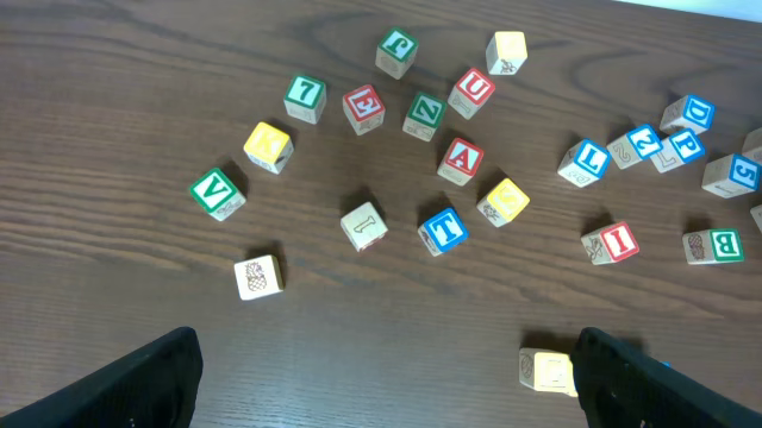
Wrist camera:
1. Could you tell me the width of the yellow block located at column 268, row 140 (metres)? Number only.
0.029
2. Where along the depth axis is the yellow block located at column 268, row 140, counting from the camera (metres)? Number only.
0.337
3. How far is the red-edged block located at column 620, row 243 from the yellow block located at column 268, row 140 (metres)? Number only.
0.328
